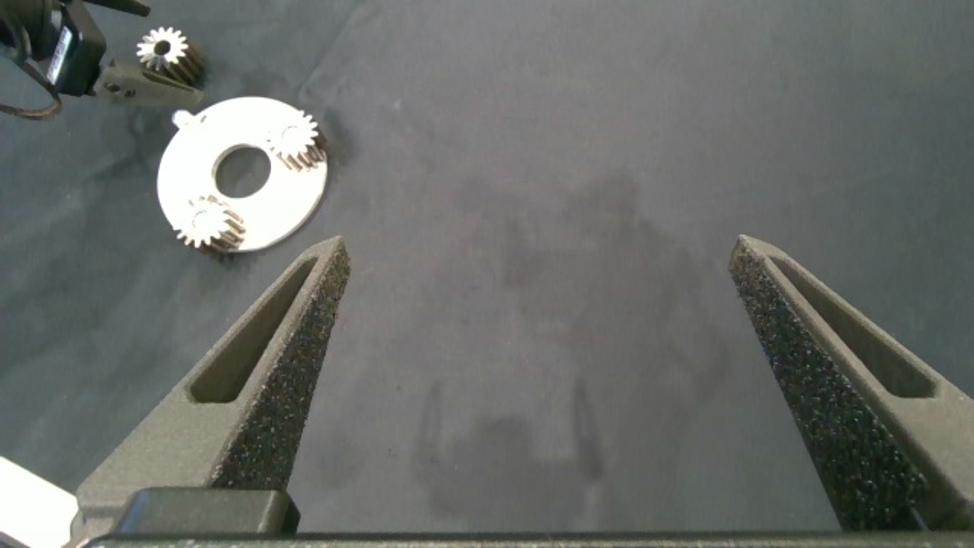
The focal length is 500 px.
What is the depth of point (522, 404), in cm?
36.6
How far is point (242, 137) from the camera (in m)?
0.423
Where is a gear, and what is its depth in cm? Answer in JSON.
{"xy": [171, 58], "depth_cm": 42.0}
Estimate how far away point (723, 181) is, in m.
0.411
